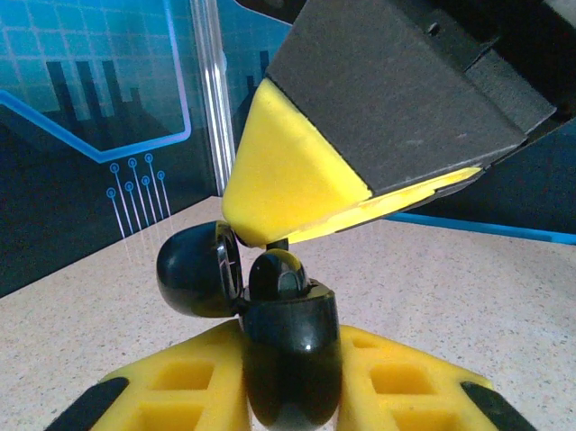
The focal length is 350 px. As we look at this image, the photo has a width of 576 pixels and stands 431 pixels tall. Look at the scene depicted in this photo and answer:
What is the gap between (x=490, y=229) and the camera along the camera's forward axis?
0.576 m

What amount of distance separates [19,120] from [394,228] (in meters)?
0.575

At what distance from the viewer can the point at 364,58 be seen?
74mm

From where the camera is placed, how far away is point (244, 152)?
83 millimetres

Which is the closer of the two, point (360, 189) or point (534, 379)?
point (360, 189)

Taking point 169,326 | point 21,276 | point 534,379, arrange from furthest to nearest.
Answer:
1. point 21,276
2. point 169,326
3. point 534,379

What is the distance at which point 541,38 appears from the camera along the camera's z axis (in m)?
0.073

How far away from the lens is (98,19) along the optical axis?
547 mm

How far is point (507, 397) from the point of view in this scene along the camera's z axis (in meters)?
0.280

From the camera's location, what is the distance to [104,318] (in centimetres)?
41.6

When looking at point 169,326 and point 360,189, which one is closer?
point 360,189

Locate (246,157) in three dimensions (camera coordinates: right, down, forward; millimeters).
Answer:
(-10, -14, 83)

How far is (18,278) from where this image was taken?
49.4cm

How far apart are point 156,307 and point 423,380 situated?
0.420 metres

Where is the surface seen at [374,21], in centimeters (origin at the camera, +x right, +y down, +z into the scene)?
(1.8, -4.2, 7.4)

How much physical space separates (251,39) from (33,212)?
19.40 inches

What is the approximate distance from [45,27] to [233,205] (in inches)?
22.66

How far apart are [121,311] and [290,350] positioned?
1.402ft

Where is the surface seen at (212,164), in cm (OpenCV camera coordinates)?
(-17.4, -11.8, 80.7)

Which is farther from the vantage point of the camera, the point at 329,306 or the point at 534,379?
the point at 534,379

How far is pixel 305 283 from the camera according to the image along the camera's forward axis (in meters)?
0.069

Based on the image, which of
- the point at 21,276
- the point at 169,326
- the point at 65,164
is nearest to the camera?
the point at 169,326

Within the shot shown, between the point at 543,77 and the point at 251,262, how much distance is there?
46.4 cm
